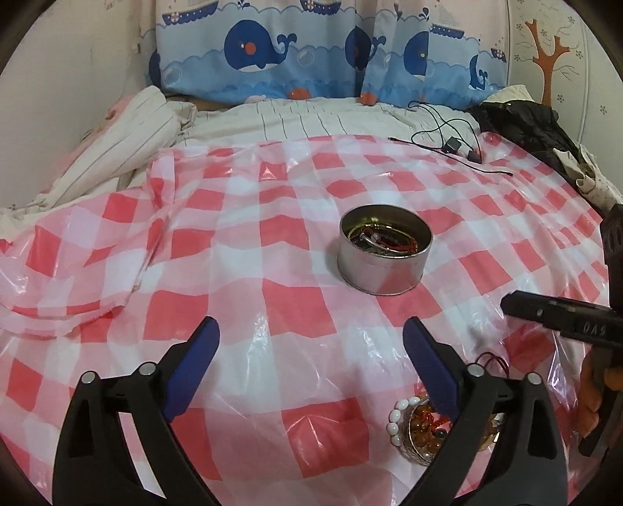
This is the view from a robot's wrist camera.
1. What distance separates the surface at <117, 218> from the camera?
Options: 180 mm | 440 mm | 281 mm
281 mm
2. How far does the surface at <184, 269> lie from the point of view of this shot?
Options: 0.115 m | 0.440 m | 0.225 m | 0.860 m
0.225 m
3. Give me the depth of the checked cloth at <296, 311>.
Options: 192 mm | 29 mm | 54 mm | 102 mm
192 mm
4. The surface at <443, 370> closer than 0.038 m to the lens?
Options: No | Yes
No
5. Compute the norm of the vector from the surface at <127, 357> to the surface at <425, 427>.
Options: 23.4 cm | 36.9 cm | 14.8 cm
23.4 cm
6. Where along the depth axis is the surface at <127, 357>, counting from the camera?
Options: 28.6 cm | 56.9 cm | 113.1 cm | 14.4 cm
14.4 cm
